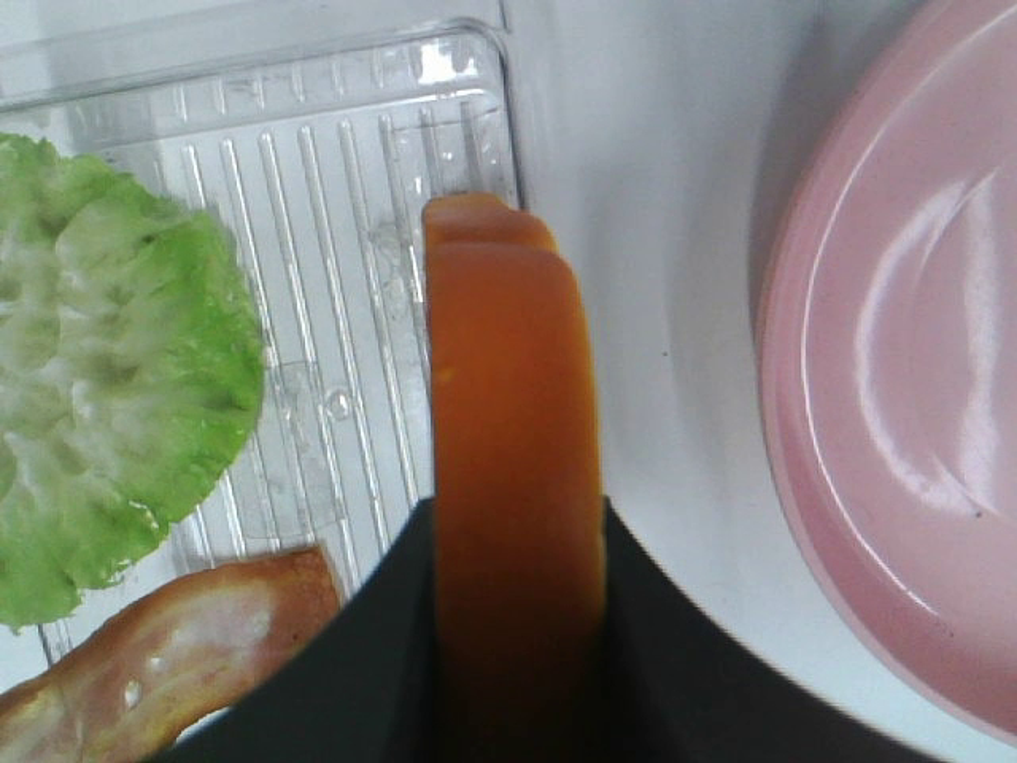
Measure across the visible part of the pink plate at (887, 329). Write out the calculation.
Physical size ≈ 14.7 cm
Edge pixels: (888, 54), (888, 662)
Size in the image = 662 − 54 = 608 px
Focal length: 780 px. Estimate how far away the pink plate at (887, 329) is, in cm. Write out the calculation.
Distance = focal length × physical size ÷ size in the image = 780 × 14.7 ÷ 608 = 18.9 cm
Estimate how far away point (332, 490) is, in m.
0.233
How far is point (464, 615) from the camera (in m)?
0.079
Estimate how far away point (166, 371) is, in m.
0.215
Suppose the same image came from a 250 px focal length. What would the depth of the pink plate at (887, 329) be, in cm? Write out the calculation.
Distance = focal length × physical size ÷ size in the image = 250 × 14.7 ÷ 608 = 6.0 cm
